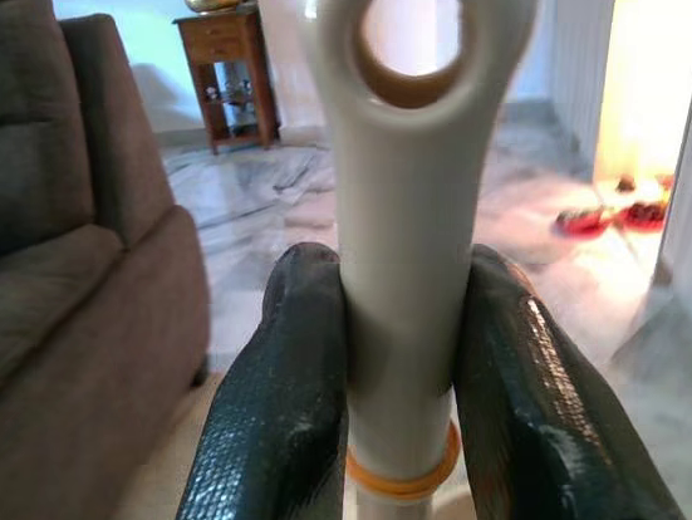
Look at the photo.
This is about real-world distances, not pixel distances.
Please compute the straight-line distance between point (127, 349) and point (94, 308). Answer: 9.5 centimeters
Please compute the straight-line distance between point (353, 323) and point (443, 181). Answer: 2.7 centimeters
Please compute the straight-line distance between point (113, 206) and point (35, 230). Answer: 12.2 centimeters
